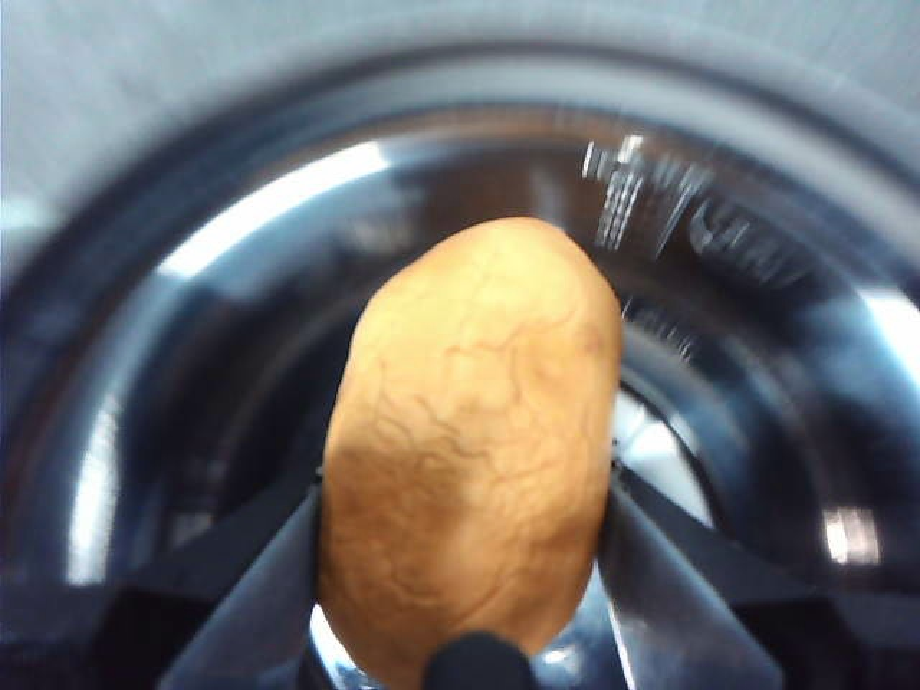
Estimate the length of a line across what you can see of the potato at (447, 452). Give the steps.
Real size ≈ 4.7 cm
Edges: (327, 442), (610, 466)
Size in the image = sqrt((610 - 327)^2 + (466 - 442)^2) = 284 px
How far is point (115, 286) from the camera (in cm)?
15.3
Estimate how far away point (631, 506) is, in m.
0.108
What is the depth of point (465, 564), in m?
0.091
